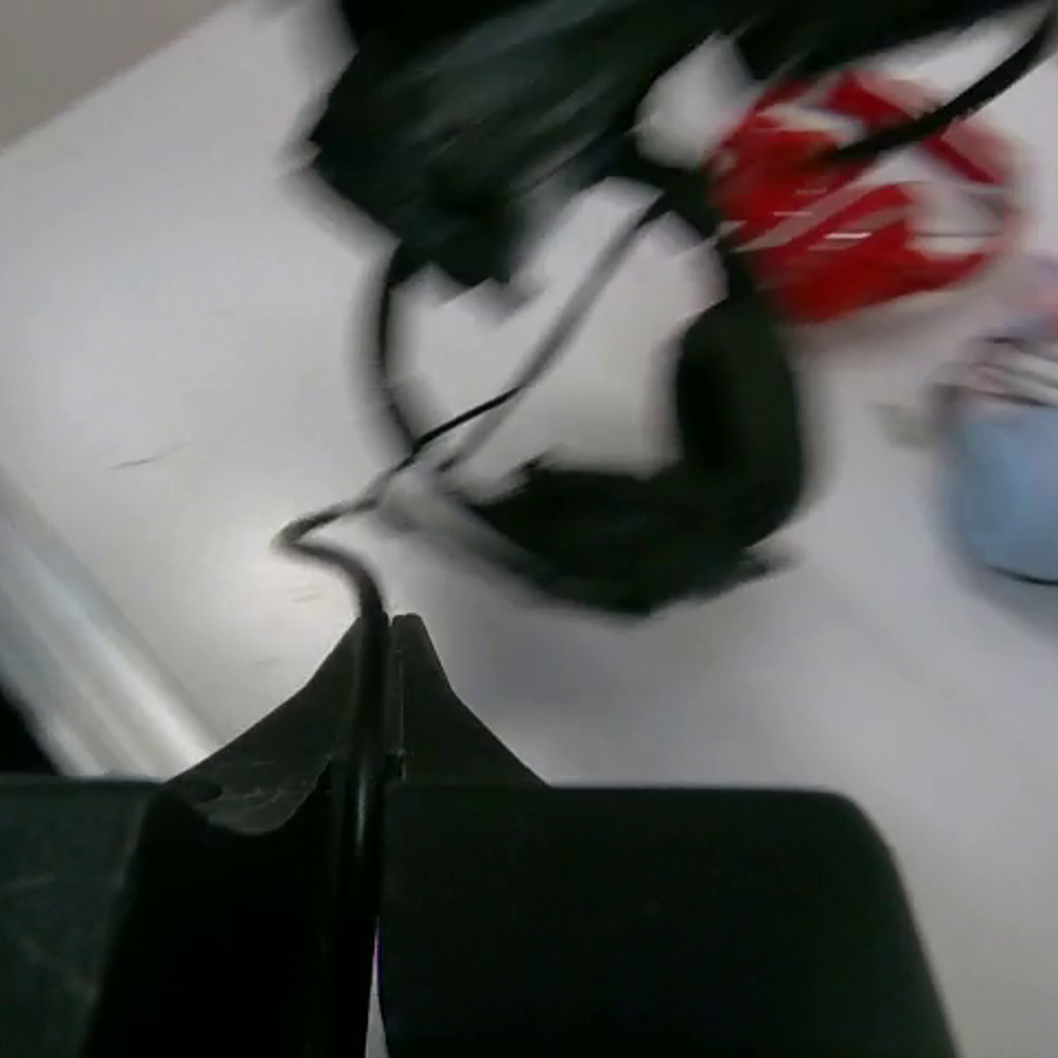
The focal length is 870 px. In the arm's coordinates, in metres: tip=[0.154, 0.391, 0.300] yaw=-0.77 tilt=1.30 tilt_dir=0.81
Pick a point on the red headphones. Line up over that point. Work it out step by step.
Red headphones: pixel (832, 241)
Going straight down, the gripper lands at: (449, 815)
Error right in the picture ≈ 0.206 m
Error up in the picture ≈ 0.275 m
Picture right, in the arm's axes = (cos(yaw), sin(yaw)) = (cos(-0.77), sin(-0.77)) = (0.718, -0.696)
Picture up, in the arm's axes = (-sin(yaw), cos(yaw)) = (0.696, 0.718)
Move = error right × picture right + error up × picture up = 0.206 × (0.718, -0.696) + 0.275 × (0.696, 0.718) = (0.339, 0.054) m
New position = tip + move = (0.154, 0.391) + (0.339, 0.054) = (0.493, 0.445) m
Distance to move = √(0.339² + 0.054²) = 0.343 m
Lined up already (within 0.02 m)? 0.343 ≥ 0.02, so no
